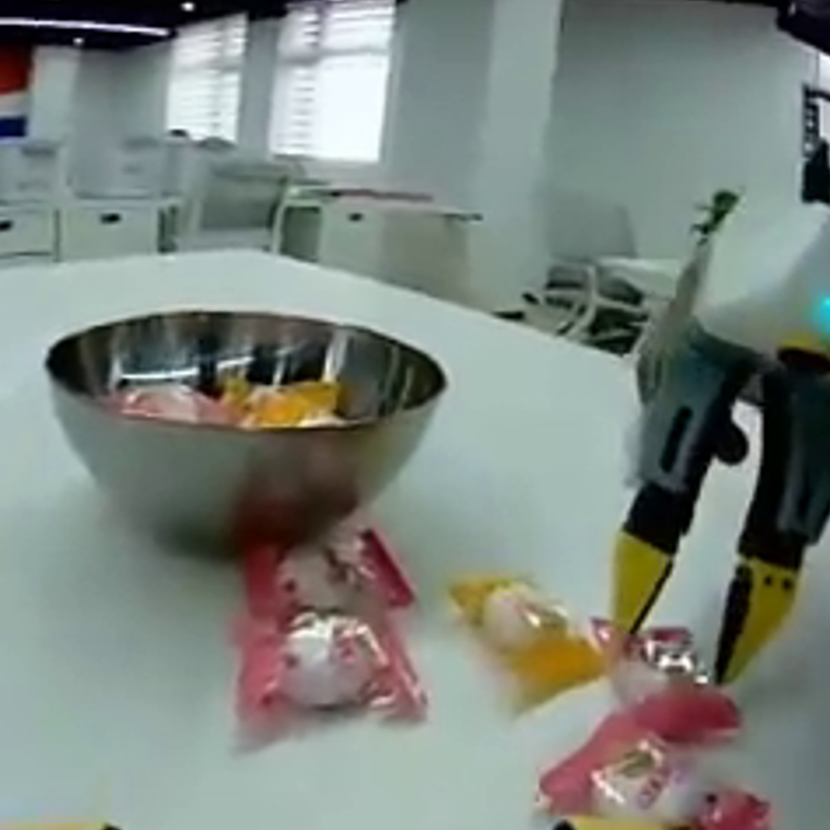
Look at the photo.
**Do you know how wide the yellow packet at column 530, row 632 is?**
3.6 centimeters

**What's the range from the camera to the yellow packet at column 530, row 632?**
29.7 centimeters

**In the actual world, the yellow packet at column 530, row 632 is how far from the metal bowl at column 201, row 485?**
14.9 centimeters

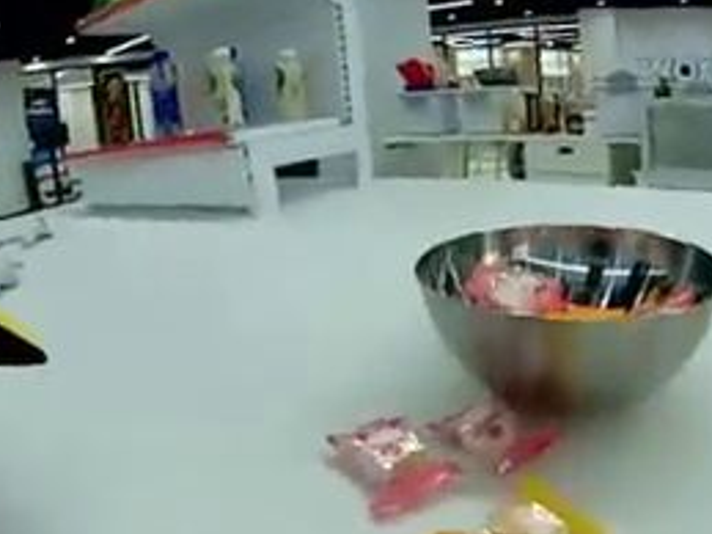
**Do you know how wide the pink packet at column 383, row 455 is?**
4.1 centimeters

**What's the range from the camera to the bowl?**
35.9 centimeters

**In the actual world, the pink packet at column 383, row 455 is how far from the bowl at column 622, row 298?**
19.9 centimeters

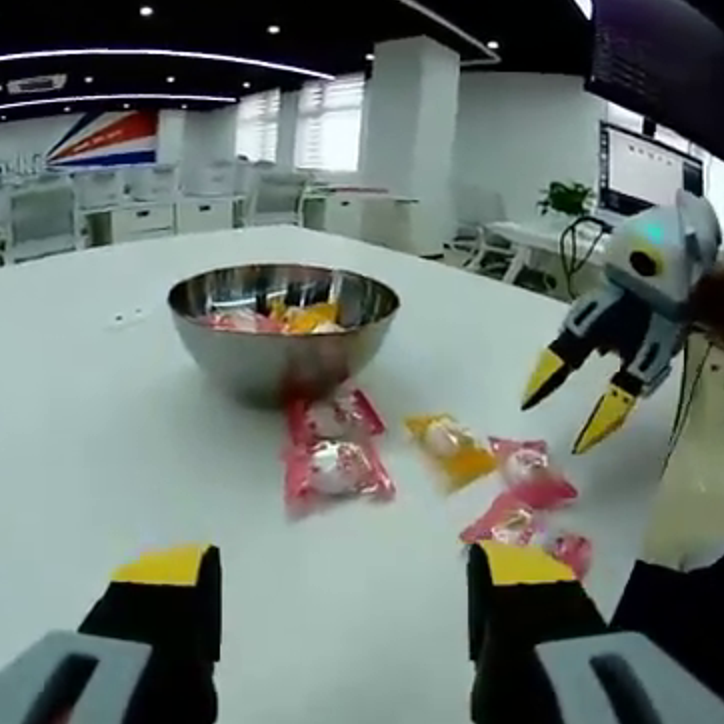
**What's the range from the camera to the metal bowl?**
29.4 centimeters

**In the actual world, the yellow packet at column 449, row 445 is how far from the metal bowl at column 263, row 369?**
14.5 centimeters

